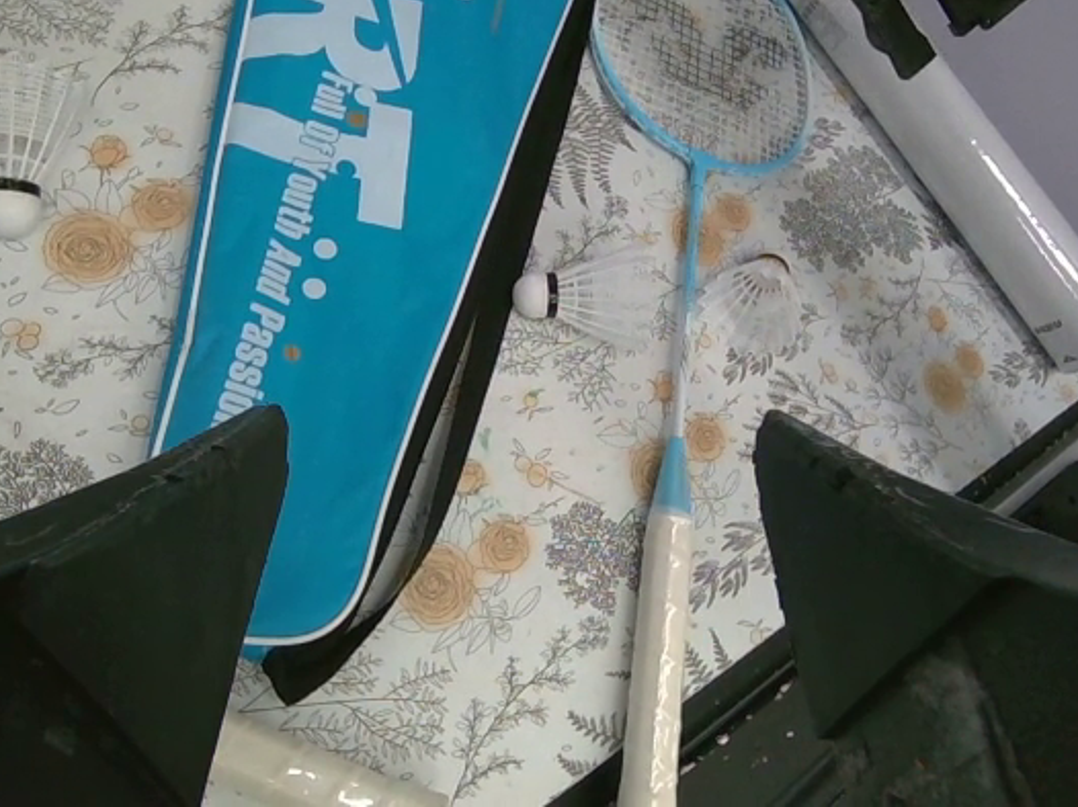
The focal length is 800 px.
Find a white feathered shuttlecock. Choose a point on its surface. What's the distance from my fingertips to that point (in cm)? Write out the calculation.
Where the fingertips would meet: pixel (515, 426), depth ≈ 14.9 cm
White feathered shuttlecock: pixel (753, 295), depth ≈ 54.0 cm
Forward = object depth - fingertip depth = 54.0 - 14.9 = 39.1 cm
Right of the fingertips ≈ 15.6 cm
Down from the fingertips ≈ -3.7 cm
Total distance = √(forward² + right² + down²) = √(39.1² + 15.6² + (-3.7)²) = 42.3 cm
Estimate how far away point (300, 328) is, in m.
0.398
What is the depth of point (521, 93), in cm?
50.9
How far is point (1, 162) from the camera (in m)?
0.359
